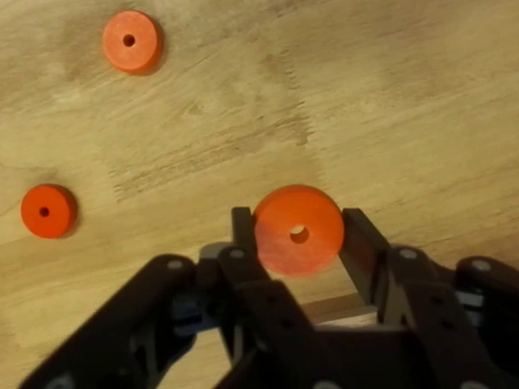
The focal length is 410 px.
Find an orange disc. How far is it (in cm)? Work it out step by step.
Location: (298, 217)
Edges: (293, 185), (305, 275)
Span in pixels = sqrt((305 - 293)^2 + (275 - 185)^2) = 91 px
Physical span ≈ 3.6 cm
Distance from the camera = focal length * physical span / span in pixels = 410 * 3.6 / 91 = 16.2 cm
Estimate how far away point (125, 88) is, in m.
0.267
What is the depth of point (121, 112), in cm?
26.9
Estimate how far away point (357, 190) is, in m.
0.251
